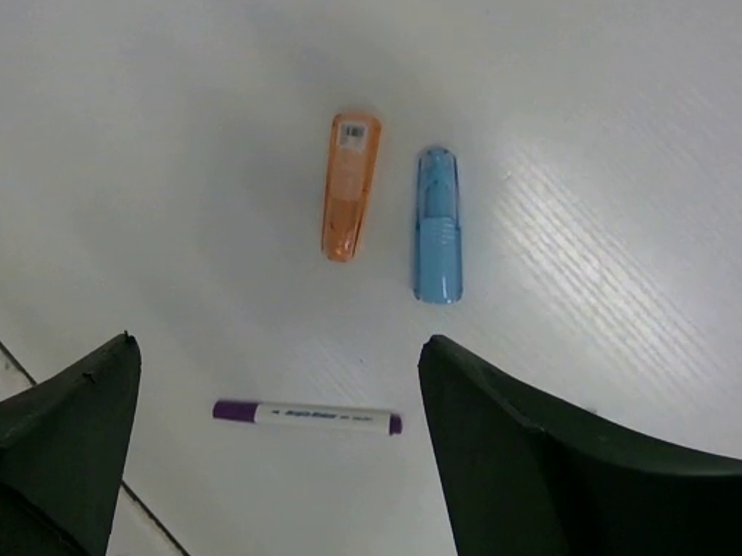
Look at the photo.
### To grab the blue highlighter at pixel x=439, y=250 from the side while staying clear of the purple-capped pen at pixel x=246, y=412, approach from its right or left side, camera's view?
Right.

### Right or left: which direction should I push the purple-capped pen at pixel x=246, y=412 to close its gap with the photo's centre line?
Right.

### If the image is covered over from the top downward, is the orange highlighter at pixel x=355, y=130 hidden before the purple-capped pen at pixel x=246, y=412?
Yes.

